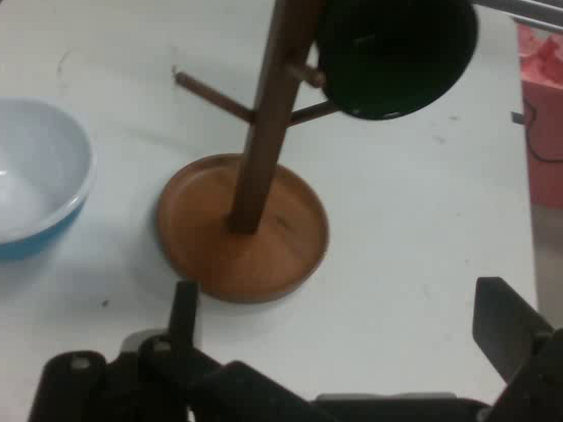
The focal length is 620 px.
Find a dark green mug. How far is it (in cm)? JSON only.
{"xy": [397, 30], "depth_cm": 38.2}
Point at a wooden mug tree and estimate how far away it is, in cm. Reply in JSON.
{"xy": [243, 228], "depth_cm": 51.6}
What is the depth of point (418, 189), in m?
0.59
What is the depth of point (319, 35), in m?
0.35
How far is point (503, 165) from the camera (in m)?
0.63
